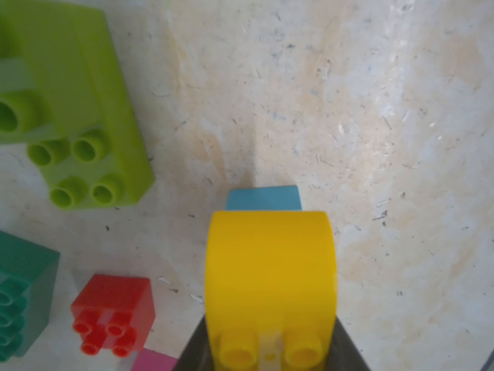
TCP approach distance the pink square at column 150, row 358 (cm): 3
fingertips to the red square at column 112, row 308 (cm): 8
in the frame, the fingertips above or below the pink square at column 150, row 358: above
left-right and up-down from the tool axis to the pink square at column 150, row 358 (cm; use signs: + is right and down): [-7, +9]
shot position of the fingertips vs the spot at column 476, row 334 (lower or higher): higher
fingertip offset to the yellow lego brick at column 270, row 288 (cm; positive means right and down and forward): [+0, -3, -2]
